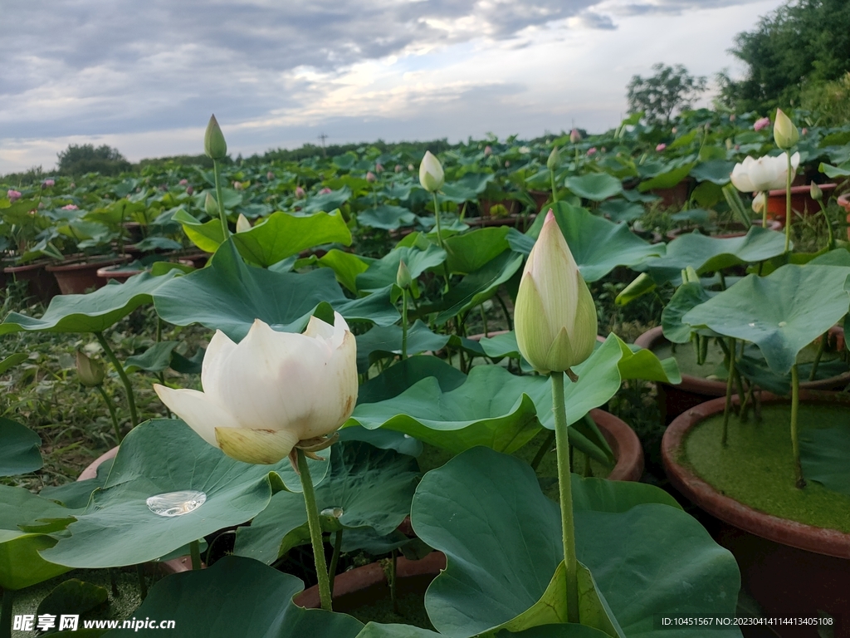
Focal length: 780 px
From the image, estimate how long the green lotus bud seen at <554, 306> really is. Report lengths in cm. Digits only.
Answer:
11.4
How wide does the lotus stem seen at <566, 496> measure? Report lengths in cm. Digits only.
Answer:
0.8
What's the overall length of the dew drop seen at <176, 503>? Report lengths in cm. Digits only.
Answer:
5.5
camera to the dew drop seen at <176, 503> distance pls
Report lengths in cm. Digits only.
Answer:
73.6
Could you estimate how far the green lotus bud seen at <554, 306> is from the camera? Report lengths in cm. Digits only.
Answer:
55.4
Determine the physical width of the green lotus bud seen at <554, 306>. Report lengths in cm. Digits only.
Answer:
5.6
